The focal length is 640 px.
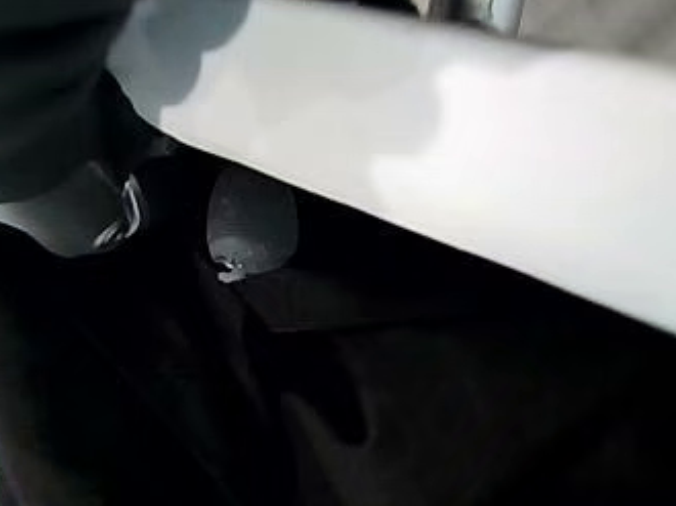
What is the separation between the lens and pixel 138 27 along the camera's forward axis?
101 mm

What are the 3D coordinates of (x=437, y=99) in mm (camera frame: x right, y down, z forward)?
(12, -19, 81)

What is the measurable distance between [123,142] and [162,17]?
24 mm

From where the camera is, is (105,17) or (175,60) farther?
(175,60)

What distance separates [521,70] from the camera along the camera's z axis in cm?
7.5

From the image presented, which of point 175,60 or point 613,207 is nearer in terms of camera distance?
point 613,207

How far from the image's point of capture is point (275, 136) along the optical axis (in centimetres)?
9.4

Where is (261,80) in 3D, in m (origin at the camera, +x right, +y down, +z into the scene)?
(-0.011, -0.025, 0.093)

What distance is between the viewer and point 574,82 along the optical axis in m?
0.07

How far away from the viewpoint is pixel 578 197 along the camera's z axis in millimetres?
76

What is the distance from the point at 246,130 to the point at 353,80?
0.78 inches

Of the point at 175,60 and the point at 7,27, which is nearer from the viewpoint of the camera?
the point at 7,27

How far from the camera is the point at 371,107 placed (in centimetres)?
8.5

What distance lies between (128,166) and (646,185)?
85mm

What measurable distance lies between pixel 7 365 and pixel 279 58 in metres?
0.09

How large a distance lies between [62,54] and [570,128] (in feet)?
0.19

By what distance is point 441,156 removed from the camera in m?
0.08

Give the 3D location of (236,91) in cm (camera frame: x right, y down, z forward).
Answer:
(-1.5, -2.4, 9.6)

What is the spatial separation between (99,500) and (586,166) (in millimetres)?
112

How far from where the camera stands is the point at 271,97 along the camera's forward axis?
0.09 metres

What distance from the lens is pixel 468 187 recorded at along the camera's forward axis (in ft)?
0.27
